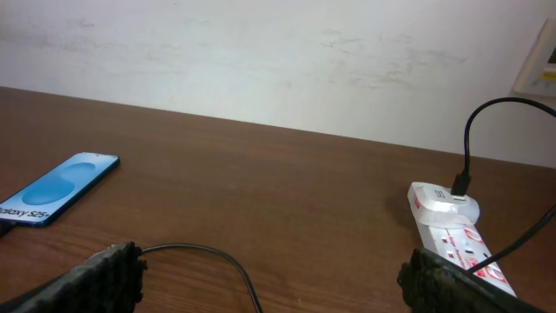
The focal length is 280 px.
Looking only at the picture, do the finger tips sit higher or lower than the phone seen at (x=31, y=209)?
lower
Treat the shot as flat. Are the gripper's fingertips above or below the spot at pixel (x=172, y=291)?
above
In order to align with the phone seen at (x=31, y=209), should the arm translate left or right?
left
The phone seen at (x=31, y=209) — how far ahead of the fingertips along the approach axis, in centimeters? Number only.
20.3
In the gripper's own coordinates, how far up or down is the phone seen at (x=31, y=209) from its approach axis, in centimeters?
down: 12.6
